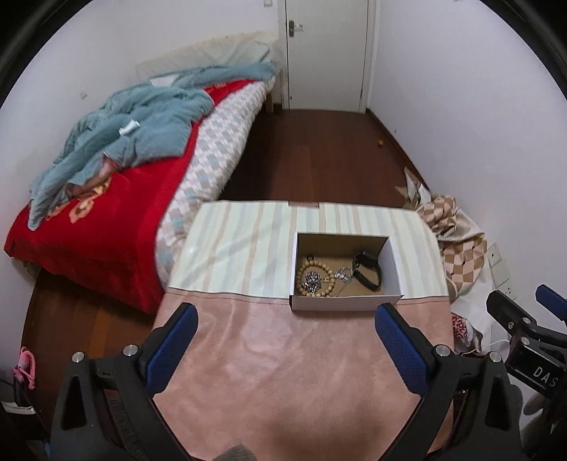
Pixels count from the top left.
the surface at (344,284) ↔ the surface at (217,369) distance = 11 in
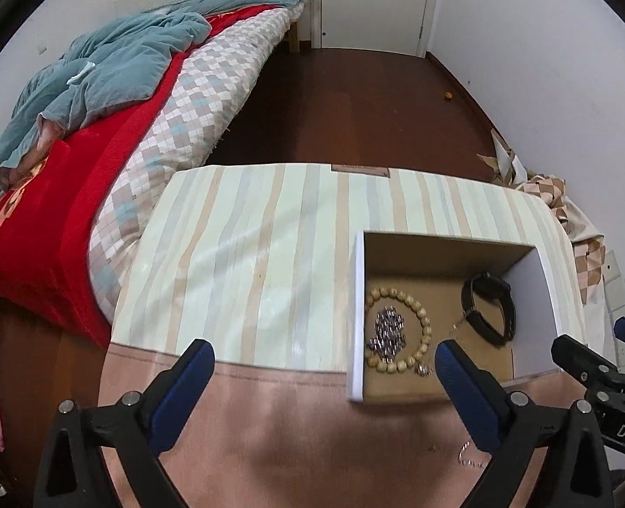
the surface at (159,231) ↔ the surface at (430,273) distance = 12 in
